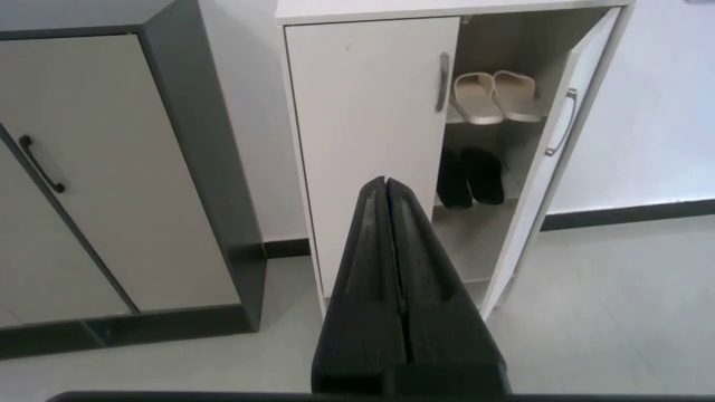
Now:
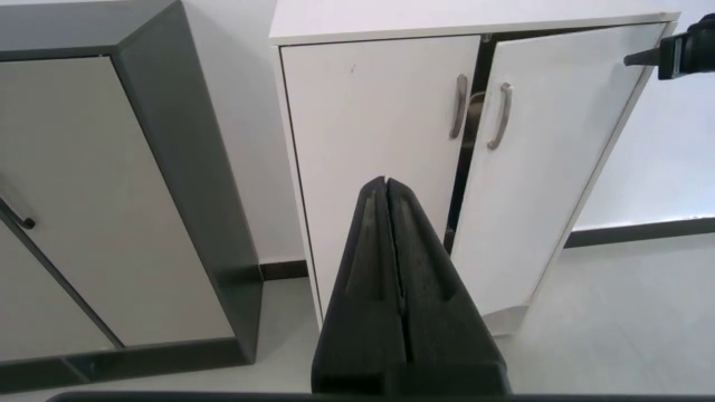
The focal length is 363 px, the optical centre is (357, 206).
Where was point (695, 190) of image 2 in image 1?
[677, 175]
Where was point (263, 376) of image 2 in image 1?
[266, 344]
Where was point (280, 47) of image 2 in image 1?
[285, 26]
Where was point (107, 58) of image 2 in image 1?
[135, 36]
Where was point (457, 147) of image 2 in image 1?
[442, 120]
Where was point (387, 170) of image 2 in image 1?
[379, 141]
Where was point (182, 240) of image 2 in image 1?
[195, 207]
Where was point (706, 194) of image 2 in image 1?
[688, 179]
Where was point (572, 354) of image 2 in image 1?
[557, 326]
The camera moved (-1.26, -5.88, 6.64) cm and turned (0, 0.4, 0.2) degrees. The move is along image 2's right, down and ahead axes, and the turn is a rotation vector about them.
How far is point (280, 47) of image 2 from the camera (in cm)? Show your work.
Match in image 1: (285, 26)
Lens distortion: small
With the camera's turn undone = (285, 26) rotated by (0, -0.4, -0.2) degrees = (282, 26)
Parallax in y = 26 - 47 = -21 px
Pixels from centre = 26 - 206 = -180 px
Depth = (focal length * move down - pixels from centre * move ahead) / parallax = (363 * (-5.88) - (-180) * 6.64) / (-21) = (-2134.44 - (-1195.2)) / (-21) = -939.24 / (-21) = 44.7 cm
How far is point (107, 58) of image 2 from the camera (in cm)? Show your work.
Match in image 1: (135, 36)
Lens distortion: small
With the camera's turn undone = (135, 36) rotated by (0, -0.4, -0.2) degrees = (131, 36)
Parallax in x = 131 - 107 = 24 px
Pixels from centre = 131 - 357 = -226 px
Depth = (focal length * move right - pixels from centre * move ahead) / parallax = (363 * (-1.26) - (-226) * 6.64) / 24 = (-457.38 - (-1500.64)) / 24 = 1043.26 / 24 = 43.5 cm
